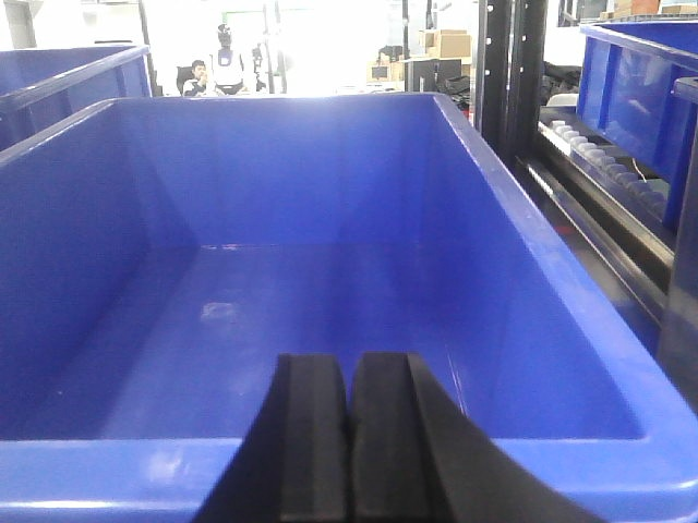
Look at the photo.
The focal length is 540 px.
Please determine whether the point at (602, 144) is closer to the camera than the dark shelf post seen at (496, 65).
No.
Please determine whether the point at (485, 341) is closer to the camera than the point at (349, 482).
No.
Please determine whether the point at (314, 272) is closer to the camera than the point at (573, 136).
Yes.
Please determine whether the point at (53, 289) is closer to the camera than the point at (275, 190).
Yes.
